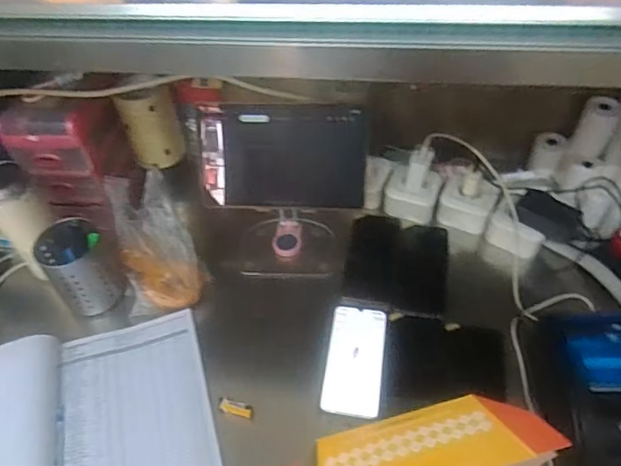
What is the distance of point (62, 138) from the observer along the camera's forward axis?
2.549 ft

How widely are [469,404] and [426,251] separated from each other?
22.86 inches

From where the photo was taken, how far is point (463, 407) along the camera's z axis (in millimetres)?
280

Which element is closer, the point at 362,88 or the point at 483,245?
the point at 483,245

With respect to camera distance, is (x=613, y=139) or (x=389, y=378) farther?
(x=613, y=139)

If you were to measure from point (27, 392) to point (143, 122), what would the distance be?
1.457 feet

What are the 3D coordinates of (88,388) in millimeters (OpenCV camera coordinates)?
(-299, 210, 680)

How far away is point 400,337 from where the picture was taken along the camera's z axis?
723 millimetres

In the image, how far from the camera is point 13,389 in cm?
67.0

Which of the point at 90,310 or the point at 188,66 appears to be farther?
the point at 188,66

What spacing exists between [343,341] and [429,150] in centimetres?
32.2

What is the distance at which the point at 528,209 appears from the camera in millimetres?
790

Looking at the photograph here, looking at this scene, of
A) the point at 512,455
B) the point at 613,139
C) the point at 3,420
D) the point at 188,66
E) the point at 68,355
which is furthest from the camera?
the point at 188,66

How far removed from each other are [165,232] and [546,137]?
2.054 ft

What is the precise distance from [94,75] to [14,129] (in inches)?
5.97

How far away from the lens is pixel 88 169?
0.80m

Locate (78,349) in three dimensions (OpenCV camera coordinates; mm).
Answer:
(-335, 169, 726)

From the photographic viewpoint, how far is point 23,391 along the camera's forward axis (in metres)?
0.67

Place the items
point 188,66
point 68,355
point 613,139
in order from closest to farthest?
point 68,355
point 613,139
point 188,66

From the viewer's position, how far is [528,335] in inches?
27.64

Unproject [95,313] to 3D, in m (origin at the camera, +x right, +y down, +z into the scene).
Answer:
(-0.330, 0.123, 0.772)

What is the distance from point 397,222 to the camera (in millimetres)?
858

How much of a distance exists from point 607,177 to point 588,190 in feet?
0.11
